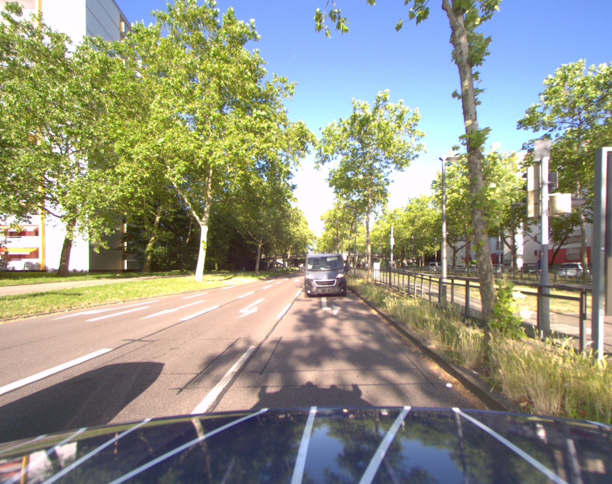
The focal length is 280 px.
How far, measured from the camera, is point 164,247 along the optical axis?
121ft

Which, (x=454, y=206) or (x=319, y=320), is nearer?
(x=319, y=320)

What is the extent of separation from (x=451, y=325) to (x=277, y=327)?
14.6 ft

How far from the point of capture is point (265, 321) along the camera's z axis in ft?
28.1

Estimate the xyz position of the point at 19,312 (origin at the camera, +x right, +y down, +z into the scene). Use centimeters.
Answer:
(-1008, 248, 979)

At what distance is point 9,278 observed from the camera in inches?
703

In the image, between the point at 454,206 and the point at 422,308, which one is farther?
the point at 454,206

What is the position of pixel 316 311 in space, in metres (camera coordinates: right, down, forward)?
(0.34, 2.53, 9.88)

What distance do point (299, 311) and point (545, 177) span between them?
7783 mm

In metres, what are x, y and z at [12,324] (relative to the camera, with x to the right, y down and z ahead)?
(-9.41, 2.65, 8.91)

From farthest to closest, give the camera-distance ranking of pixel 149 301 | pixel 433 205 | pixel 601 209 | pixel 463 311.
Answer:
pixel 433 205 → pixel 149 301 → pixel 463 311 → pixel 601 209

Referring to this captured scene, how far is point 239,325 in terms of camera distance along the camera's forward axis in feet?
26.4

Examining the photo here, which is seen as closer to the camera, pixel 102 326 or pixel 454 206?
pixel 102 326

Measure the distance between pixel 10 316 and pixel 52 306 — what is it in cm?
161

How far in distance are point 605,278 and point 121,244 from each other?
5027 centimetres

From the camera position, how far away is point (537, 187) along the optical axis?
5.66 m

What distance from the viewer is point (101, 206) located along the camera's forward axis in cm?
1641

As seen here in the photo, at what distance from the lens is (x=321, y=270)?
1336 cm

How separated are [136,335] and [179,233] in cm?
3586

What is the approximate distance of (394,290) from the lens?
41.9 feet

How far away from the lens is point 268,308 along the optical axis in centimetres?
1120

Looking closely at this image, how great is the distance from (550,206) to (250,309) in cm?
964

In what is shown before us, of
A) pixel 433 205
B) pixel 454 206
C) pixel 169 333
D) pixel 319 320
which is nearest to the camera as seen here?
pixel 169 333
